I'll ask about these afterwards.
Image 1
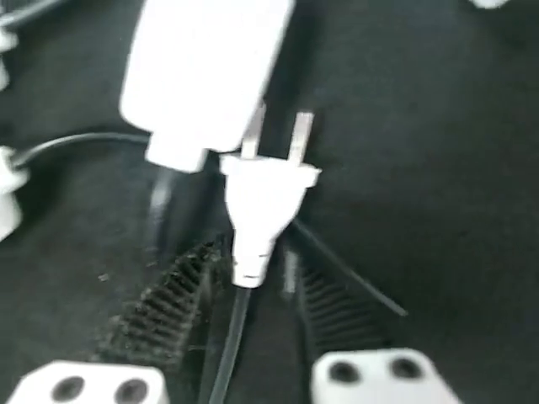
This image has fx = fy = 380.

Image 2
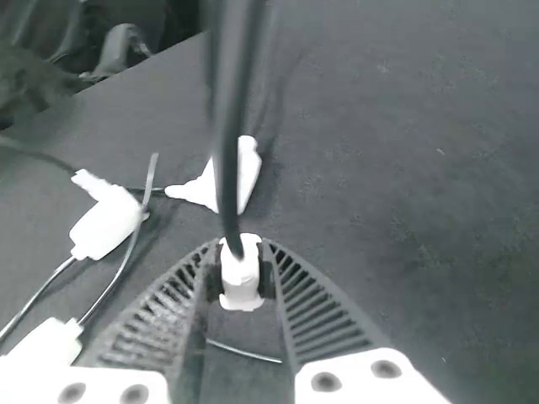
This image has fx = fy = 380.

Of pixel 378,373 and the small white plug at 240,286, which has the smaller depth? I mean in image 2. Pixel 378,373 is the nearer one.
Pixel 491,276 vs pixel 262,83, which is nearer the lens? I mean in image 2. pixel 491,276
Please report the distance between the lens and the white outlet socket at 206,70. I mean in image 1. Close to 8.2 centimeters.
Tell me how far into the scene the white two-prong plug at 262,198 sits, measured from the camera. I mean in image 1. 9.7 centimeters.
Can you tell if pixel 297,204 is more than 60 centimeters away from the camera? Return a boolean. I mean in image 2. False
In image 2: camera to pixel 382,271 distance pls Roughly 20.2 centimeters.
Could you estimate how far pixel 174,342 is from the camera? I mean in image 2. The depth is 8.6 centimeters.
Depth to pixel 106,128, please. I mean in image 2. Looks like 34.5 centimeters.
